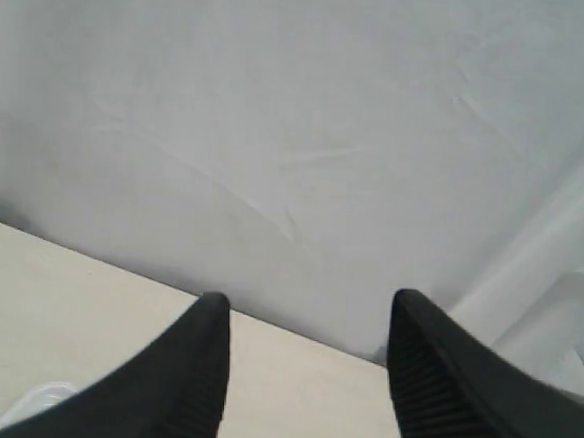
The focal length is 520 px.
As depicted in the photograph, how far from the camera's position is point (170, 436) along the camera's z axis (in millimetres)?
70

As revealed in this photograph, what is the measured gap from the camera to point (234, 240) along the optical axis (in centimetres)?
63.9

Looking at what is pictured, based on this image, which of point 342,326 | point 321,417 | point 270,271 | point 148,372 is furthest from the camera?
point 342,326

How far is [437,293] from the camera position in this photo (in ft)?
2.30

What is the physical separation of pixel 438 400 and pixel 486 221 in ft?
1.94

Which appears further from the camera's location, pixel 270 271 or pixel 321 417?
pixel 270 271

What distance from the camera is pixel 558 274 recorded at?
2.132ft

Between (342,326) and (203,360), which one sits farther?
(342,326)

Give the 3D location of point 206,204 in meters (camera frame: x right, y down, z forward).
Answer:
(-0.100, -0.017, 0.609)

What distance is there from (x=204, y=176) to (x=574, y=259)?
1.493ft

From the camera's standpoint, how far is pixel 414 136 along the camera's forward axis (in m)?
0.57

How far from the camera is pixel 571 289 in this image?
66.6 centimetres

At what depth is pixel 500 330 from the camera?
0.71 meters

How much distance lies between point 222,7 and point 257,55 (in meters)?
0.05

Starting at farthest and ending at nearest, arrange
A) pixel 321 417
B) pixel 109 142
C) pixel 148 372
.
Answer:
pixel 321 417 → pixel 109 142 → pixel 148 372

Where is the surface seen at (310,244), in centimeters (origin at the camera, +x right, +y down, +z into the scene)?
(2.4, 3.2, 64.5)

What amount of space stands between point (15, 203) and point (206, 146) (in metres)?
0.24

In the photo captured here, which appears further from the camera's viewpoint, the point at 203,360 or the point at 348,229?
the point at 348,229

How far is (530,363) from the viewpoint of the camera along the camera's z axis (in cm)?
75.0

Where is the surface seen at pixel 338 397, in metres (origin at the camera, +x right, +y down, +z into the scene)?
(0.057, 0.221, 0.650)

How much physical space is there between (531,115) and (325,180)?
9.13 inches

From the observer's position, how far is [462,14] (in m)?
0.50

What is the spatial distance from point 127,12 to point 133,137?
0.13 meters
